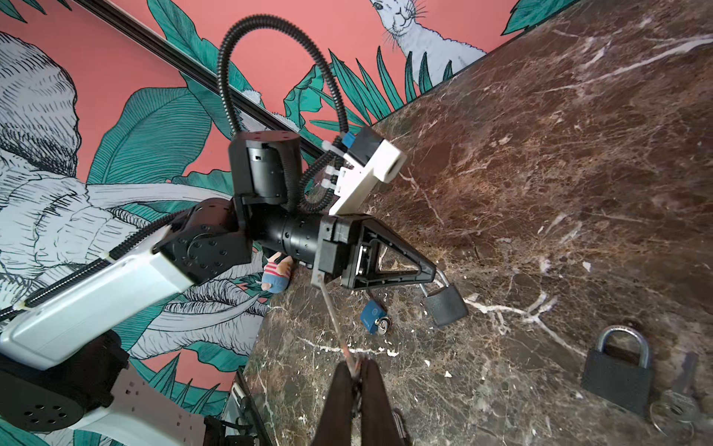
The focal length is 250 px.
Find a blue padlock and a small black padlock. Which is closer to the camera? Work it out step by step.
Blue padlock: pixel (374, 318), depth: about 37.1 cm
Small black padlock: pixel (617, 380), depth: about 17.1 cm
Depths: 17.1 < 37.1
Answer: small black padlock
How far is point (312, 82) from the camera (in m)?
0.649
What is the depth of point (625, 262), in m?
0.196
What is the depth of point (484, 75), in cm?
39.6
